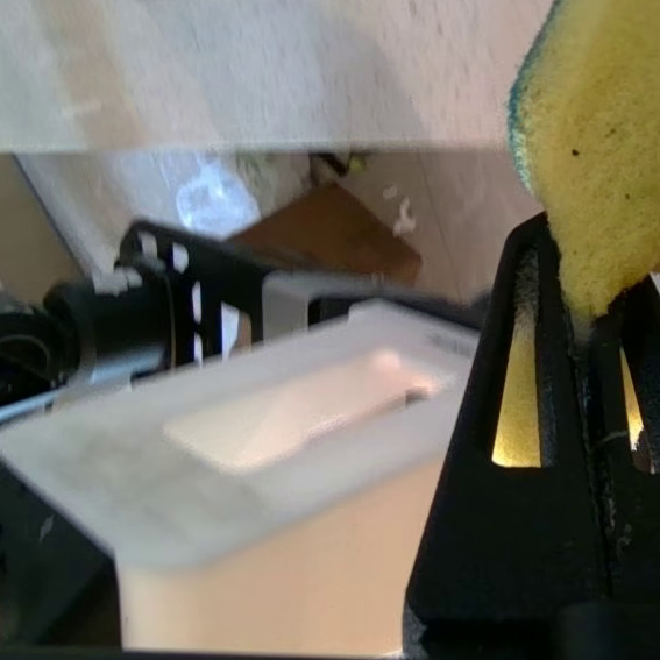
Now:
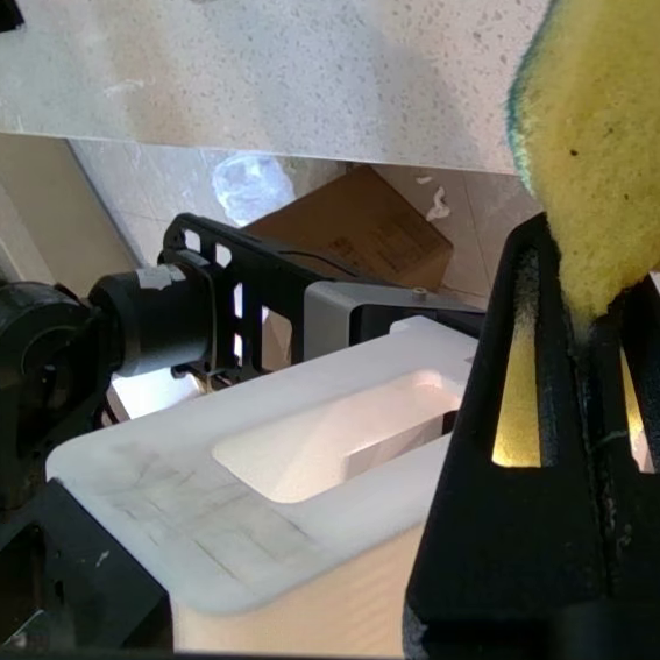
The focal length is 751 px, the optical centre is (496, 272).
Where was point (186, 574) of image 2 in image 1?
[132, 536]
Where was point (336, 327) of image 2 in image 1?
[296, 319]
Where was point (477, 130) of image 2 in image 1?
[420, 105]
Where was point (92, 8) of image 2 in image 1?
[36, 13]
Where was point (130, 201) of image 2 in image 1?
[94, 230]
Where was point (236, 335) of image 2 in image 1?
[196, 336]
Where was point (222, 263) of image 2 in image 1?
[180, 268]
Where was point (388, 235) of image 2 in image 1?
[355, 249]
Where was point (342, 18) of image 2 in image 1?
[282, 0]
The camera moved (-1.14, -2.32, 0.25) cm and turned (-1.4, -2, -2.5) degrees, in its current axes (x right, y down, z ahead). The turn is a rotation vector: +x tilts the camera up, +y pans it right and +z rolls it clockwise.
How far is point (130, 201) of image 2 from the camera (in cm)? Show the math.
In image 1: (94, 230)
Lens distortion: small
Without the rotation = (94, 230) rotated by (1.4, 2, 2.5) degrees = (129, 196)
Disparity in y = 196 − 201 = -5 px, too small to triangulate
Estimated depth ≈ 309.2 cm
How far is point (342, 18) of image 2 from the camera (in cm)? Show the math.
In image 1: (282, 0)
Lens distortion: small
Without the rotation = (282, 0) rotated by (1.4, 2, 2.5) degrees = (321, -27)
Disparity in y = -27 − 18 = -45 px
Pixels from centre = -27 − 272 = -299 px
Depth = (focal length × move down − pixels from centre × move ahead) ÷ disparity = (751 × (-2.32) − (-299) × 0.25) ÷ (-45) = (-1742.32 − (-74.75)) ÷ (-45) = -1667.57 ÷ (-45) = 37.1 cm
